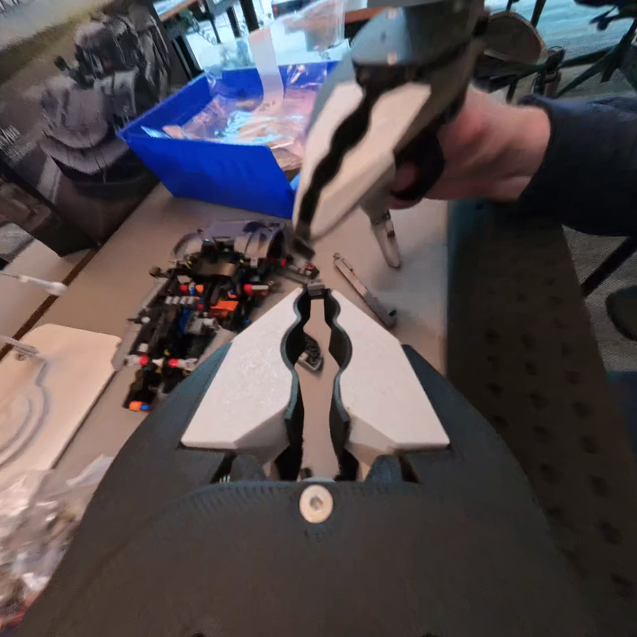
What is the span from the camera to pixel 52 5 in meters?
0.337

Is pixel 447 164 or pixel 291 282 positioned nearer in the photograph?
pixel 447 164

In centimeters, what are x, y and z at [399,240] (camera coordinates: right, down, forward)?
(9.2, -9.0, 30.6)

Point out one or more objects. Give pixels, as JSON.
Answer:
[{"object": "table", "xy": [344, 227]}]

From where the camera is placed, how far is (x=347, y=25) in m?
1.109

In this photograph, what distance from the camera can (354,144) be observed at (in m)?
0.169

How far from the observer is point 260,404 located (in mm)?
72

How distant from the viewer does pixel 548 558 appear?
46mm

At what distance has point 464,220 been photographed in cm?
27.6

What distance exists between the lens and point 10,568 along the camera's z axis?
0.168 meters

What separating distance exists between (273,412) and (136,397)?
0.230 m

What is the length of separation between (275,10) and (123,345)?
1.628 metres

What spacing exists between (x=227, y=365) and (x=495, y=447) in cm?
7.5

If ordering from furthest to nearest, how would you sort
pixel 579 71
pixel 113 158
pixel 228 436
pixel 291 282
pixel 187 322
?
pixel 579 71
pixel 113 158
pixel 291 282
pixel 187 322
pixel 228 436

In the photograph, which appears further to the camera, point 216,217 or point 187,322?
point 216,217

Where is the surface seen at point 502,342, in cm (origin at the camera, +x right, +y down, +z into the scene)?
(13.8, 1.8, 20.1)

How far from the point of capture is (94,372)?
28.7cm

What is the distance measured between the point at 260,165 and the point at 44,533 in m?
0.358
